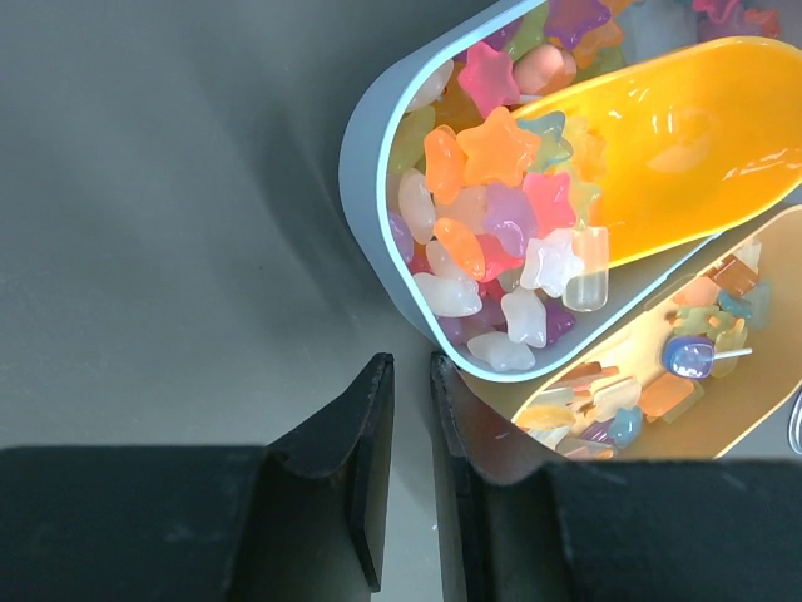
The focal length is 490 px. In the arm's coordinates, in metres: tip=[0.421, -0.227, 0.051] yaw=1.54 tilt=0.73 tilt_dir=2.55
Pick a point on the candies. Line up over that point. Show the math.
Candies: at (501, 188)
Spot straight below the gripper: (375, 335)
Gap right in the picture ~ 0.025 m
Gap up in the picture ~ 0.052 m
Picture right, in the arm's axes = (cos(yaw), sin(yaw)) = (cos(1.54), sin(1.54)) = (0.031, 1.000)
Picture up, in the arm's axes = (-sin(yaw), cos(yaw)) = (-1.000, 0.031)
Move = gap right * picture right + gap up * picture up = 0.025 * (0.031, 1.000) + 0.052 * (-1.000, 0.031) = (-0.051, 0.027) m
Target = tip + move = (0.421, -0.227) + (-0.051, 0.027) = (0.370, -0.200) m
Length of the move = sqrt((-0.051)**2 + 0.027**2) = 0.058 m
Lined up before moving (within 0.02 m)? 0.058 >= 0.02, so no
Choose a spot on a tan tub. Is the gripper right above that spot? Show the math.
Tan tub: at (767, 282)
Spot straight below the gripper: (375, 335)
Gap right in the picture ~ 0.198 m
Gap up in the picture ~ 0.002 m
Picture right, in the arm's axes = (cos(yaw), sin(yaw)) = (cos(1.54), sin(1.54)) = (0.031, 1.000)
Picture up, in the arm's axes = (-sin(yaw), cos(yaw)) = (-1.000, 0.031)
Move = gap right * picture right + gap up * picture up = 0.198 * (0.031, 1.000) + 0.002 * (-1.000, 0.031) = (0.004, 0.198) m
Target = tip + move = (0.421, -0.227) + (0.004, 0.198) = (0.425, -0.029) m
Length of the move = sqrt(0.004**2 + 0.198**2) = 0.198 m
Lined up (within 0.02 m)? 0.198 >= 0.02, so no
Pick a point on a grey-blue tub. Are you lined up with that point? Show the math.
Grey-blue tub: at (365, 164)
Spot straight below the gripper: (375, 335)
Gap right in the picture ~ -0.015 m
Gap up in the picture ~ 0.059 m
Picture right, in the arm's axes = (cos(yaw), sin(yaw)) = (cos(1.54), sin(1.54)) = (0.031, 1.000)
Picture up, in the arm's axes = (-sin(yaw), cos(yaw)) = (-1.000, 0.031)
Move = gap right * picture right + gap up * picture up = -0.015 * (0.031, 1.000) + 0.059 * (-1.000, 0.031) = (-0.059, -0.013) m
Target = tip + move = (0.421, -0.227) + (-0.059, -0.013) = (0.362, -0.240) m
Length of the move = sqrt((-0.059)**2 + (-0.013)**2) = 0.060 m
Lined up (within 0.02 m)? 0.060 >= 0.02, so no
